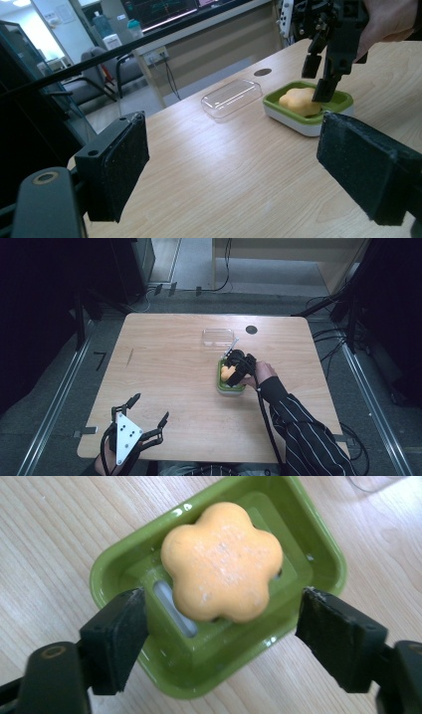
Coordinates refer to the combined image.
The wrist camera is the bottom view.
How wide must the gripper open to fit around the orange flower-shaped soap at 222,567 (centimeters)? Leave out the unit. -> 5.7
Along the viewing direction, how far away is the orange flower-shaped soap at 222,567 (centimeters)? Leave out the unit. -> 10.3
